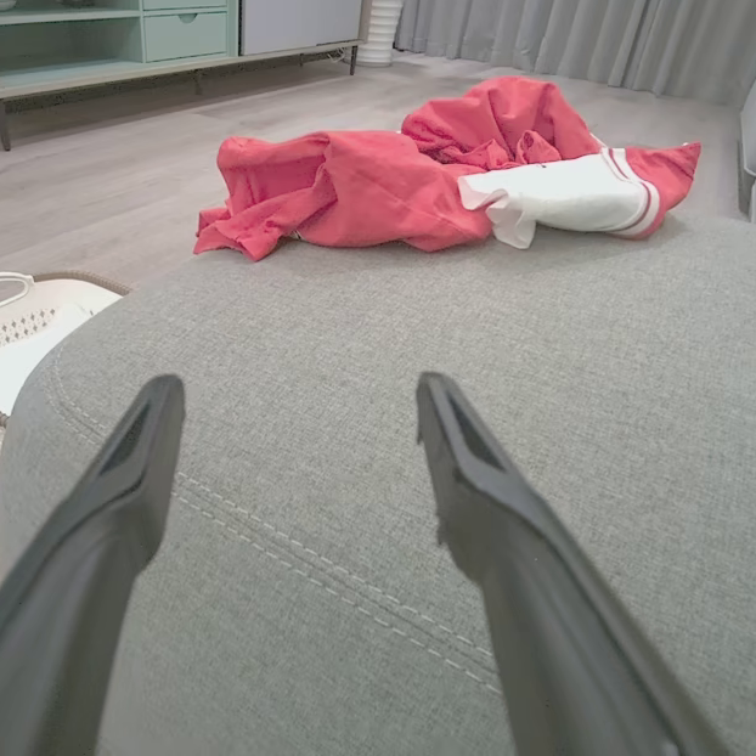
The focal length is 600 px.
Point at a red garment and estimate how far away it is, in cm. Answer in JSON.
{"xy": [342, 189], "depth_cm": 34.9}
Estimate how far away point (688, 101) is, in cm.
308.1
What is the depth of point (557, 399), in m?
0.255
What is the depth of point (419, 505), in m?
0.221
